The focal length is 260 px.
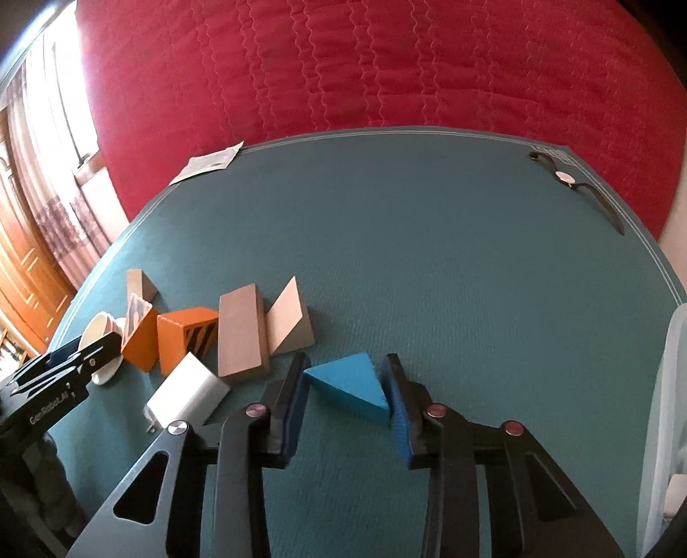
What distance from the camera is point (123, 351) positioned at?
0.12 m

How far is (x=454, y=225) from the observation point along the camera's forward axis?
19.3 cm

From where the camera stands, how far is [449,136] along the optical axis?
0.34 meters

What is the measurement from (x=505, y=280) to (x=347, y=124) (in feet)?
1.31

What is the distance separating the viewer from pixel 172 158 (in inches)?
19.52

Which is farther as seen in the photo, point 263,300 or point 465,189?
point 465,189

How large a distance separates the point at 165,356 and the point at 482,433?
168 millimetres

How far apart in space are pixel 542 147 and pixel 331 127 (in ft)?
1.25

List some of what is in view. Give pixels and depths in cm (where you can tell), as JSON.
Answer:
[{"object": "blue triangular block", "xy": [350, 382], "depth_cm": 9.6}, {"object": "small brown wedge", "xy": [140, 286], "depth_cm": 17.7}, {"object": "brown block", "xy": [239, 333], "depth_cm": 13.9}, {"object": "white charger", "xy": [189, 395], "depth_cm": 10.9}, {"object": "tan wedge", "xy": [292, 320], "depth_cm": 13.3}, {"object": "wristwatch", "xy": [567, 178]}]

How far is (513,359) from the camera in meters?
0.12

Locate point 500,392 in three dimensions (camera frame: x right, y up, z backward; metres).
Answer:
(0.078, -0.051, -0.107)

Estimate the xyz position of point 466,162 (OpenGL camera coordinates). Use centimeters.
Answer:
(14.9, 15.3, -26.9)

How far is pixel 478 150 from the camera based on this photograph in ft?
0.97

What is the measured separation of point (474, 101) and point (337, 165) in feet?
0.95

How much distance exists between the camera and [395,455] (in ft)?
0.32

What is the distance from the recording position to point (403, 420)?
2.97 inches

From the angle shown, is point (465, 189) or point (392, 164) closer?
point (465, 189)
